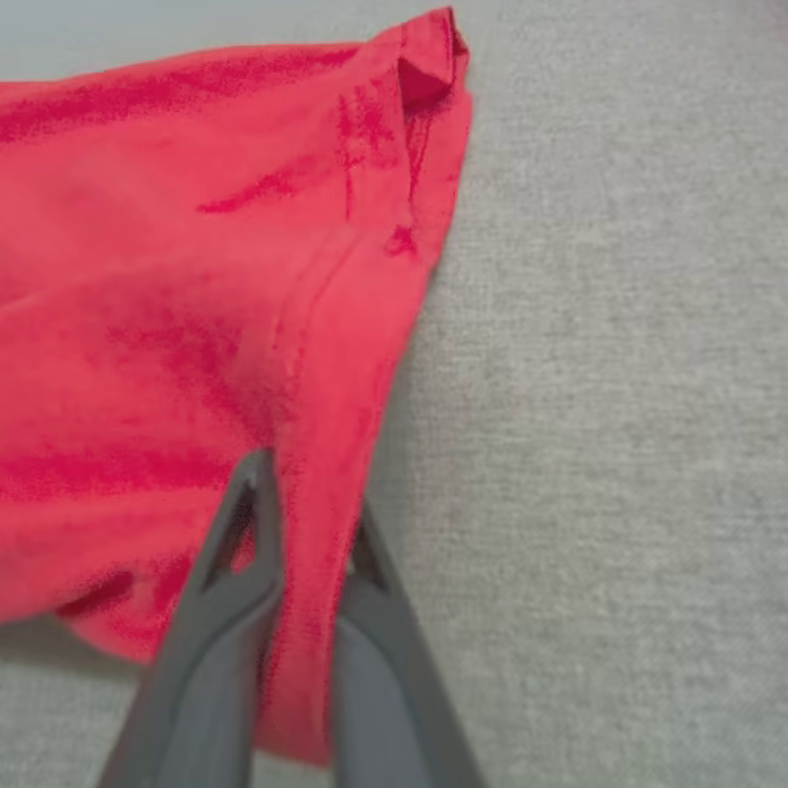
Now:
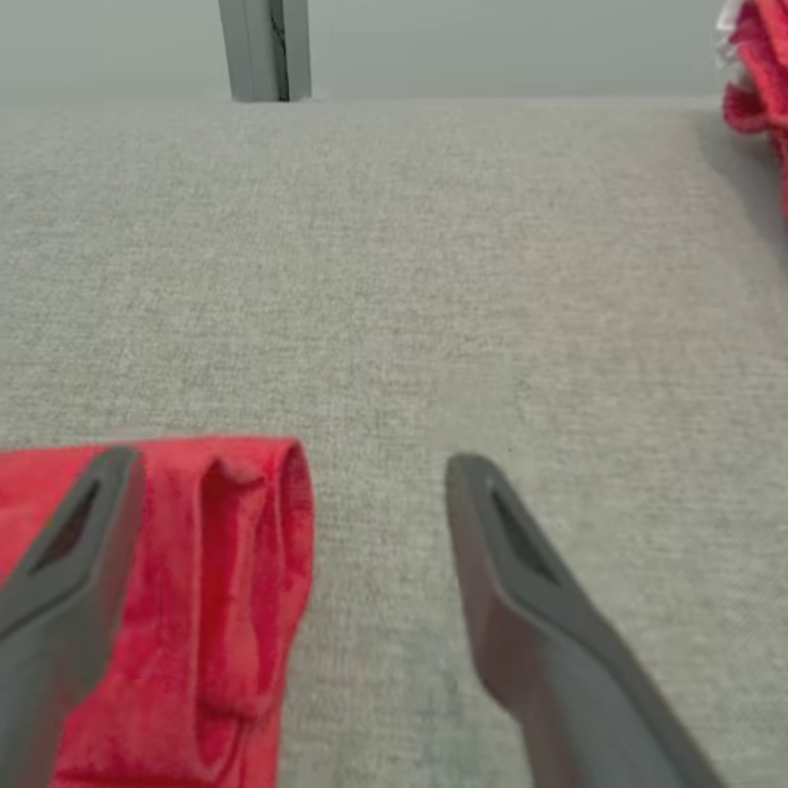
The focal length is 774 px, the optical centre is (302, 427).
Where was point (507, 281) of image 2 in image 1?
[595, 79]
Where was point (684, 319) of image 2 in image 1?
[748, 89]
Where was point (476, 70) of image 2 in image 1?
out of view
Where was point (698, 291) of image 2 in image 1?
[761, 70]
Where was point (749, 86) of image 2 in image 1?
out of view
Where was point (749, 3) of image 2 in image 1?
out of view
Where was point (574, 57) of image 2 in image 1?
out of view
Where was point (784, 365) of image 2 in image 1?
out of view
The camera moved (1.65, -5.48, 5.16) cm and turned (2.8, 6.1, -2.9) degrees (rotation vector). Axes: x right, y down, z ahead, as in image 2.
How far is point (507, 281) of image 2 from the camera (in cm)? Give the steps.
Same point in image 1: (595, 79)
Lens distortion: small
Without the rotation = (595, 79) rotated by (-2.8, -6.1, 2.9) degrees = (515, 147)
Disparity in y = 147 − 281 = -134 px
Pixels from centre = 147 − 427 = -280 px
Depth = (focal length × move down − pixels from centre × move ahead) ÷ disparity = (774 × (-5.48) − (-280) × 5.16) ÷ (-134) = (-4241.52 − (-1444.8)) ÷ (-134) = -2796.72 ÷ (-134) = 20.9 cm
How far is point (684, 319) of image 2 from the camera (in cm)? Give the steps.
Same point in image 1: (748, 89)
Lens distortion: small
Without the rotation = (748, 89) rotated by (-2.8, -6.1, 2.9) degrees = (651, 169)
Disparity in y = 169 − 319 = -150 px
Pixels from centre = 169 − 427 = -258 px
Depth = (focal length × move down − pixels from centre × move ahead) ÷ disparity = (774 × (-5.48) − (-258) × 5.16) ÷ (-150) = (-4241.52 − (-1331.28)) ÷ (-150) = -2910.24 ÷ (-150) = 19.4 cm
